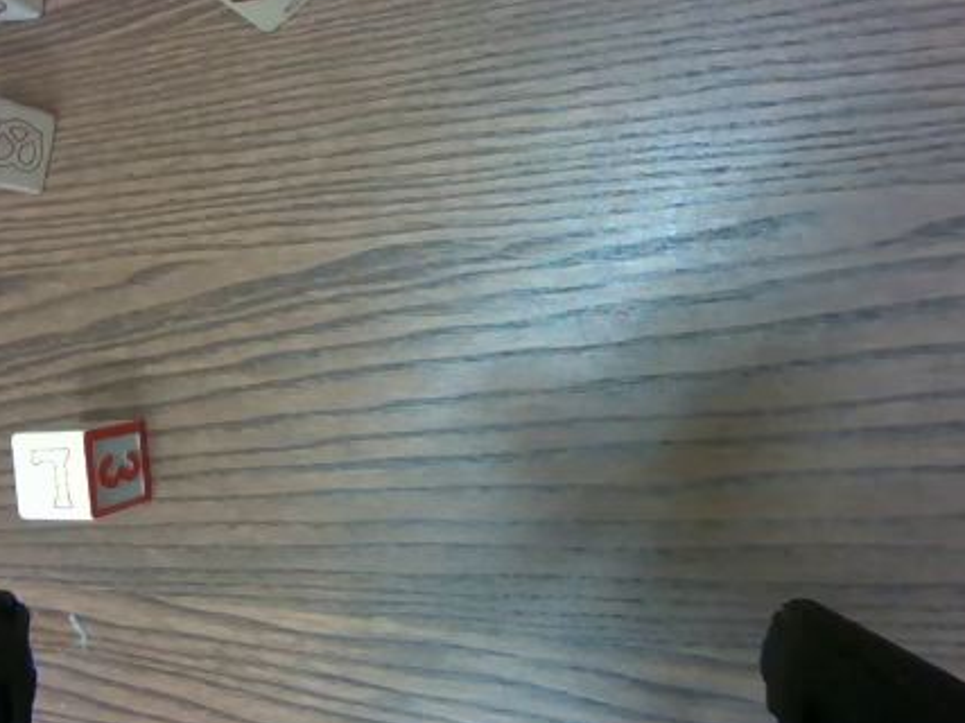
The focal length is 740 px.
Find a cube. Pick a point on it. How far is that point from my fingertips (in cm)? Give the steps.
Where the fingertips would meet: at (414, 634), depth ≈ 9.5 cm
Cube: at (84, 468), depth ≈ 23.4 cm
Forward = object depth − fingertip depth = 23.4 − 9.5 = 13.9 cm
Right of the fingertips ≈ -10.6 cm
Down from the fingertips ≈ -0.2 cm
Distance = √(forward² + right² + down²) = √(13.9² + (-10.6)² + (-0.2)²) = 17.5 cm
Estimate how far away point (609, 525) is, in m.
0.212
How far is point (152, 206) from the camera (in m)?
0.256
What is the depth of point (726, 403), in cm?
20.0
